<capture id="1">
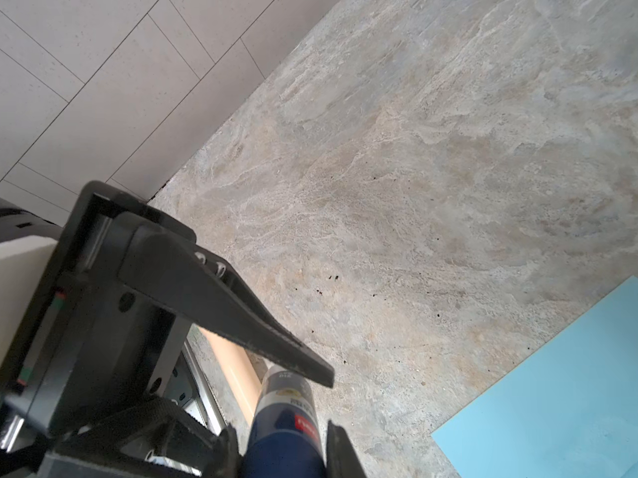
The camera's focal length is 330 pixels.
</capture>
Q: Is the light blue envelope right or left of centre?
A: right
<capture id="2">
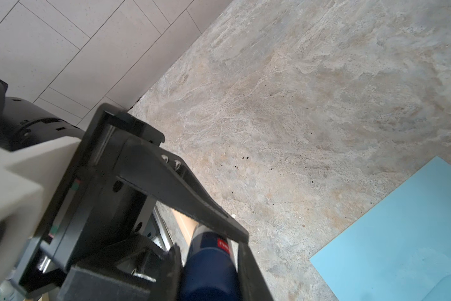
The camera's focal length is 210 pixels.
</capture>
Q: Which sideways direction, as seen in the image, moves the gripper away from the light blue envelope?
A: left
